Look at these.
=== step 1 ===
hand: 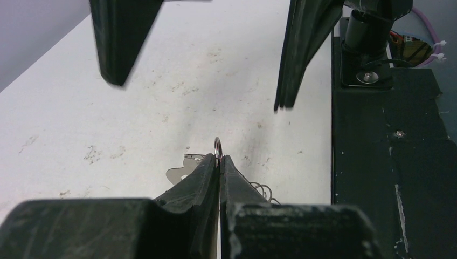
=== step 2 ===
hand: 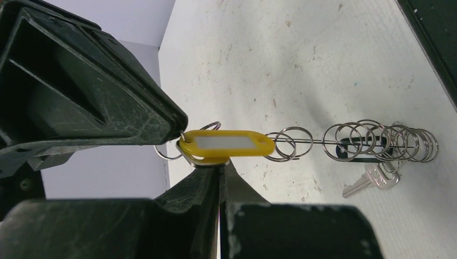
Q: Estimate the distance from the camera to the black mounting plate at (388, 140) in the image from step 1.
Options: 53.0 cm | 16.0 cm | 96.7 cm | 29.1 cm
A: 29.1 cm
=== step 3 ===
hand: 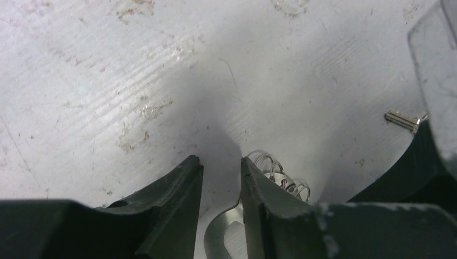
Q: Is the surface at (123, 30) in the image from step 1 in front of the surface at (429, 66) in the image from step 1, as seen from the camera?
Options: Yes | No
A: Yes
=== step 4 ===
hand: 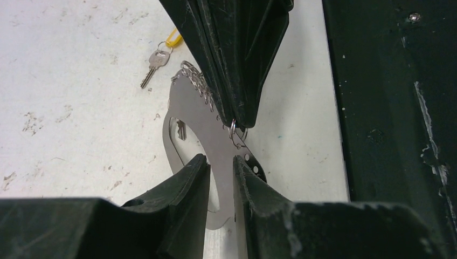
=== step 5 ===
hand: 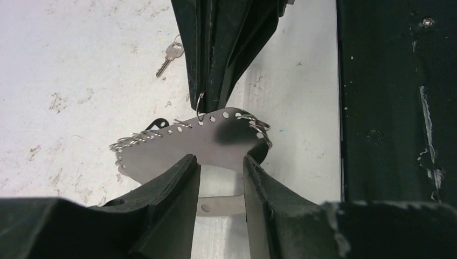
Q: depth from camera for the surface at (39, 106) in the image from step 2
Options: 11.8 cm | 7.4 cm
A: 11.8 cm
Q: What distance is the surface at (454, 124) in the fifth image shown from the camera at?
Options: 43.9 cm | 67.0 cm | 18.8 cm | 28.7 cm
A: 18.8 cm
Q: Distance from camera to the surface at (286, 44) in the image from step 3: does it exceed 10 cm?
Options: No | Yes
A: Yes
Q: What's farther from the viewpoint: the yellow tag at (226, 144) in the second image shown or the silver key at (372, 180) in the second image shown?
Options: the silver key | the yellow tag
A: the silver key
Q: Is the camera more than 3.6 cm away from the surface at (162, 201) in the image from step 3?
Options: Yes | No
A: Yes
